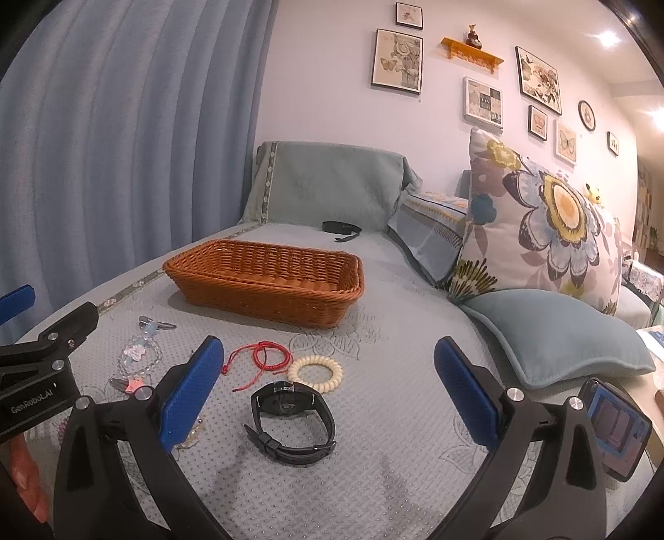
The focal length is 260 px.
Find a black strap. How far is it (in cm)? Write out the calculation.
Position in the image: (328, 225)
Edges: (322, 229), (359, 234)
Size in pixels = sqrt((359 - 322)^2 + (234 - 229)^2) = 37 px
True size: about 16.8 cm
Depth = focal length * true size / size in pixels = 260 * 16.8 / 37 = 118.1 cm
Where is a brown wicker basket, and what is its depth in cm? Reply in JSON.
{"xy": [301, 297], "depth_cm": 29.4}
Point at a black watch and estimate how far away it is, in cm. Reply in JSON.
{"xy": [282, 398], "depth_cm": 17.8}
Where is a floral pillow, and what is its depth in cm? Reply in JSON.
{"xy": [533, 233], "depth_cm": 38.4}
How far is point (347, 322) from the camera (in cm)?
35.9
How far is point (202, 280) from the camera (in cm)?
29.6
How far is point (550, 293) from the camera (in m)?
0.34
